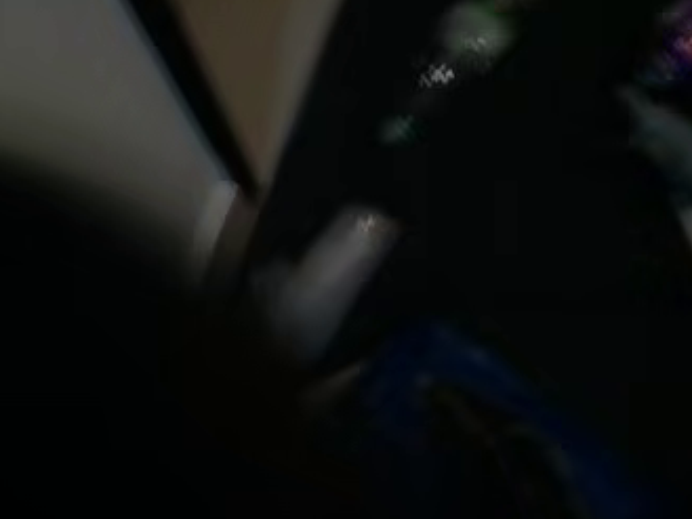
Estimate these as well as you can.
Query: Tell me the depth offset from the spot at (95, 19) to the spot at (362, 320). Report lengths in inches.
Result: roughly 11.5in
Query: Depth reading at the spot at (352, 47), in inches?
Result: roughly 30.4in
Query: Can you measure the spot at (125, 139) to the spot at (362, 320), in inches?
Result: roughly 11.2in
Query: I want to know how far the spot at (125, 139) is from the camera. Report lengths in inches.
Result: roughly 18.5in
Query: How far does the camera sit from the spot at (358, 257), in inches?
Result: roughly 26.1in
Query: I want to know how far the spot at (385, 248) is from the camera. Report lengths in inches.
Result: roughly 27.4in
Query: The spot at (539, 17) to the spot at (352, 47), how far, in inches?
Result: roughly 6.2in
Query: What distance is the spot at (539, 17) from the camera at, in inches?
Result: roughly 29.8in
